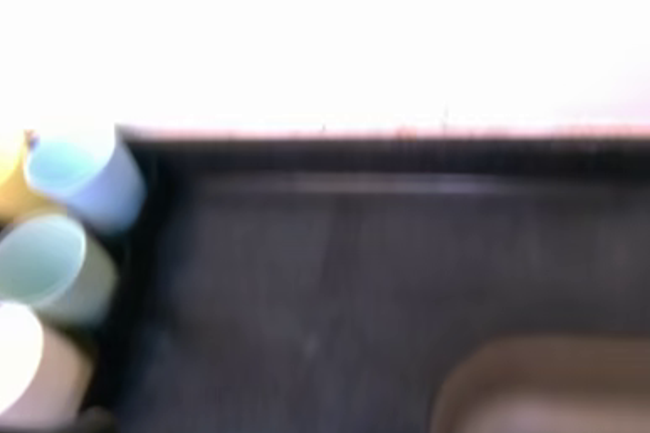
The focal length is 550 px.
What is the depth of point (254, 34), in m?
0.38
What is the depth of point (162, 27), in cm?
38.3
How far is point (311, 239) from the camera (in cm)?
46.8
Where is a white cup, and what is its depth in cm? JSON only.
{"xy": [10, 375], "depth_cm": 35.2}
